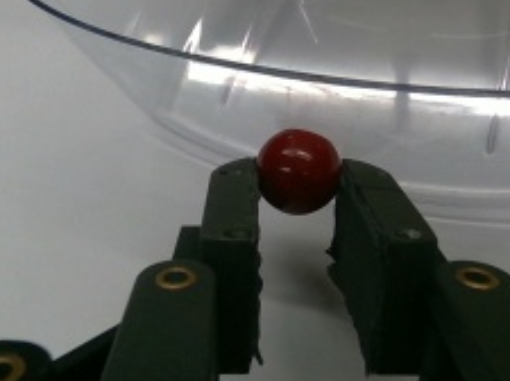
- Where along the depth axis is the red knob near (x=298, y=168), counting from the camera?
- 94 mm
